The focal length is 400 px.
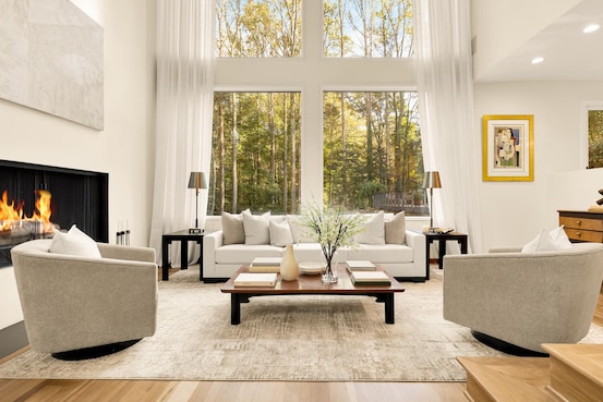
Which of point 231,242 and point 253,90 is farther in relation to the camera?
point 253,90

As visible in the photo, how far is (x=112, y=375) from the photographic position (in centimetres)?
215

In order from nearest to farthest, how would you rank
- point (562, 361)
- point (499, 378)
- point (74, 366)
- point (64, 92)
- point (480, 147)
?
point (562, 361), point (499, 378), point (74, 366), point (64, 92), point (480, 147)

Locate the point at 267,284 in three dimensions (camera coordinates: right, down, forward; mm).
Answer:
(-249, 619, 2933)

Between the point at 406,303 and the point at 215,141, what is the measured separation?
3653 mm

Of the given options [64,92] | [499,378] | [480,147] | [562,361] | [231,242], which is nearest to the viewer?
[562,361]

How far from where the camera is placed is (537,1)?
393 cm

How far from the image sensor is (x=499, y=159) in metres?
5.61

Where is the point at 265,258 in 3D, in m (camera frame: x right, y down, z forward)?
(-0.35, 0.56, 3.89)

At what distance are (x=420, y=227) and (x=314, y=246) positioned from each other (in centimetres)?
186

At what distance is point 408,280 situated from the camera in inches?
179

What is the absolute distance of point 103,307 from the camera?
230 cm

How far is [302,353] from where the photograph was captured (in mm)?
2425

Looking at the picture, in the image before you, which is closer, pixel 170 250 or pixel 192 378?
pixel 192 378

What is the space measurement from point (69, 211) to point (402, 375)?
333 cm

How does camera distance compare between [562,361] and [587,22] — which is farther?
[587,22]

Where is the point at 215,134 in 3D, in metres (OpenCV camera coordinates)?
(-1.26, -0.98, 5.86)

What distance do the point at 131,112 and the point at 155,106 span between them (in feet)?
2.46

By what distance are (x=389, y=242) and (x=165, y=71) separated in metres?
3.84

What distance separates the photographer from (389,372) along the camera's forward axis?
2175 mm

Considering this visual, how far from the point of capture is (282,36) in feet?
19.2

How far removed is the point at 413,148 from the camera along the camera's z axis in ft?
19.0

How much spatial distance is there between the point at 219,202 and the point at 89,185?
1.95 metres
